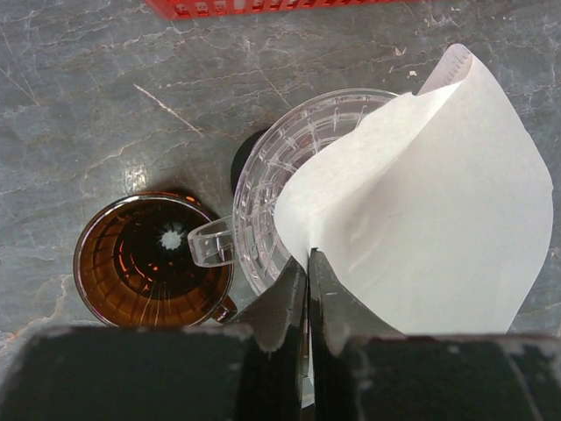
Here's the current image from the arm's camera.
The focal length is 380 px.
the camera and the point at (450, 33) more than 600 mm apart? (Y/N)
N
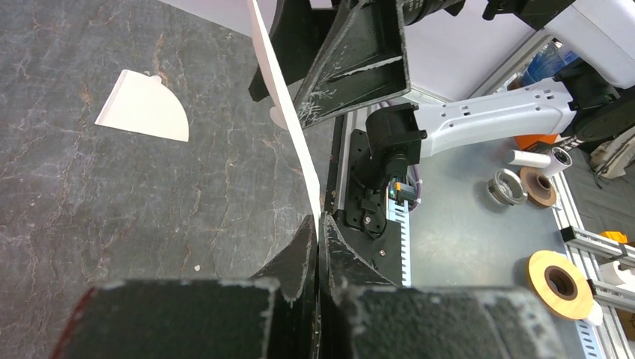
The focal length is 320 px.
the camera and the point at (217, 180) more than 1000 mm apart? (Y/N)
N
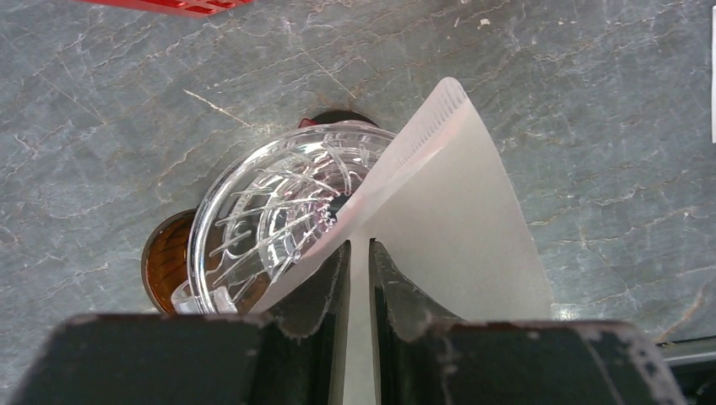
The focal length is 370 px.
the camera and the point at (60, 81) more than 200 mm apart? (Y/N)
Y
